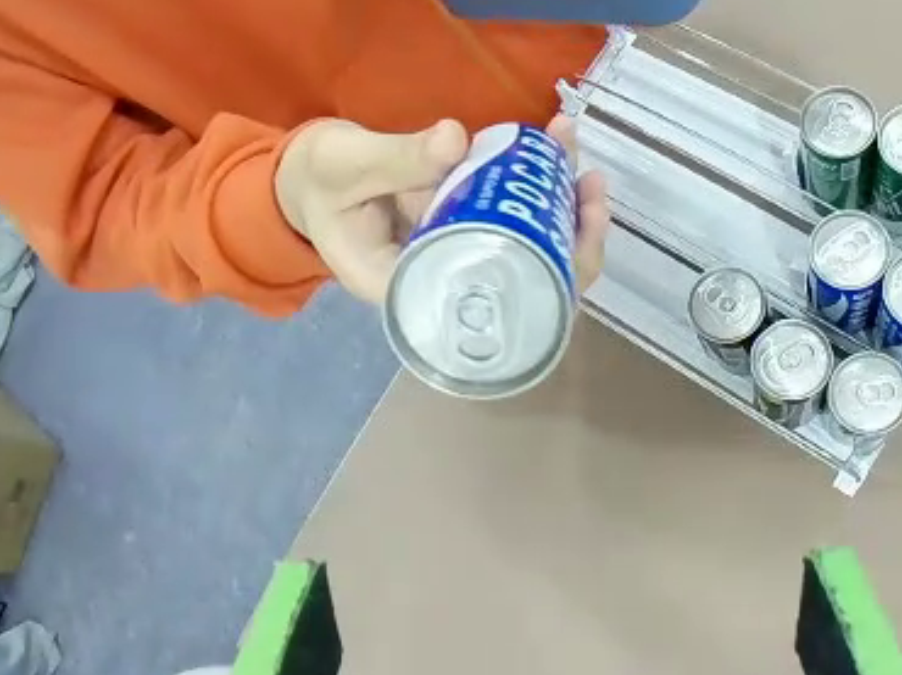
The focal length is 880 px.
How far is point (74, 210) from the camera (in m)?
0.51
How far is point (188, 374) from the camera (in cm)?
187.2
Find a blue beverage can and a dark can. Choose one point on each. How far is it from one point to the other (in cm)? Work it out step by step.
Blue beverage can: at (849, 244), depth ~ 52.5 cm
Dark can: at (725, 298), depth ~ 55.5 cm
Offset in the image plane ~ 8.1 cm
Depth offset = 55.5 - 52.5 = 3.0 cm
Straight-line distance = sqrt(offset in the image plane**2 + depth offset**2) = sqrt(8.1**2 + 3.0**2) = 8.6 cm
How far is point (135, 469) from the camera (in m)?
1.84
